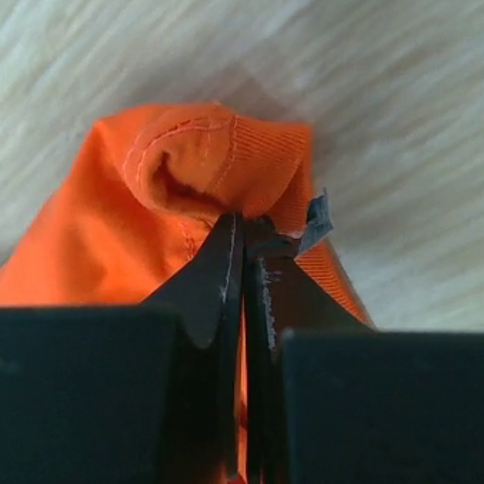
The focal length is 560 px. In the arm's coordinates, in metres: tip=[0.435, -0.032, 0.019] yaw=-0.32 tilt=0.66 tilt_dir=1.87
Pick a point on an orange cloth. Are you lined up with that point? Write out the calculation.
Orange cloth: pixel (157, 170)
Going straight down, the gripper lands at: (254, 222)
Gap right in the picture ≈ -0.019 m
Gap up in the picture ≈ 0.018 m
Picture right, in the arm's axes = (cos(yaw), sin(yaw)) = (cos(-0.32), sin(-0.32)) = (0.949, -0.315)
Picture up, in the arm's axes = (-sin(yaw), cos(yaw)) = (0.315, 0.949)
Move = gap right × picture right + gap up × picture up = -0.019 × (0.949, -0.315) + 0.018 × (0.315, 0.949) = (-0.012, 0.023) m
Target = tip + move = (0.435, -0.032) + (-0.012, 0.023) = (0.423, -0.009) m
Distance to move = √((-0.012)² + 0.023²) = 0.026 m
Lined up (within 0.02 m)? 0.026 ≥ 0.02, so no
